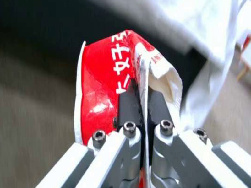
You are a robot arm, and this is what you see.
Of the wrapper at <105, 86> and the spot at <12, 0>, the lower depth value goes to the wrapper at <105, 86>.
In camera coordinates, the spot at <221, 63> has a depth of 35.3 centimetres.
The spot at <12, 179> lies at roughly 37.7 centimetres from the camera.
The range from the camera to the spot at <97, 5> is 37.3 centimetres.
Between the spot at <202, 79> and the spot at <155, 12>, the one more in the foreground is the spot at <155, 12>.
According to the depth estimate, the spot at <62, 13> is 38.8 centimetres from the camera.
